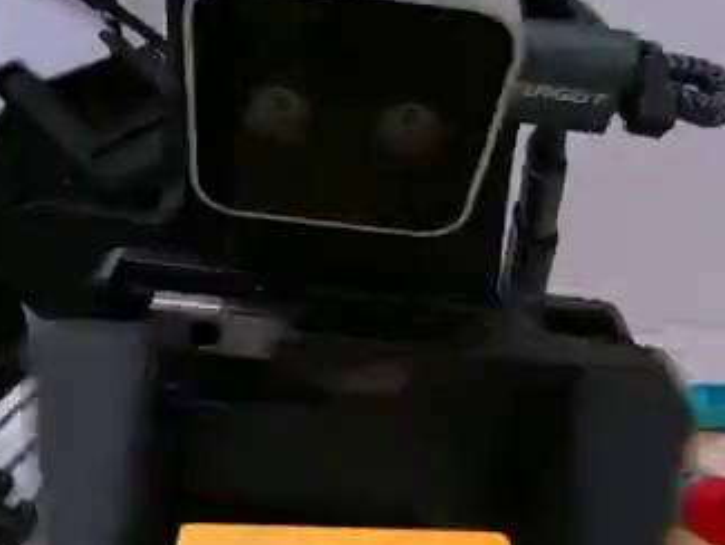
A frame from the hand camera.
1. quick check: pixel <70, 202> or pixel <710, 3> closer to cam?
Pixel <70, 202>
2. What is the distance between the camera and pixel <244, 327>? Roughly is fine.
~0.15 m
3. camera to pixel <12, 164> distance pls
Roughly is fine.
~0.24 m
4. Depth to pixel <83, 264>, please. Roughly is fine.
~0.23 m
5. Can you tell how far pixel <257, 416> is from the camera? Roughly is fine.
~0.15 m
6. Compute the depth of pixel <643, 168> in camera coordinates. Roughly is fine.
~0.74 m
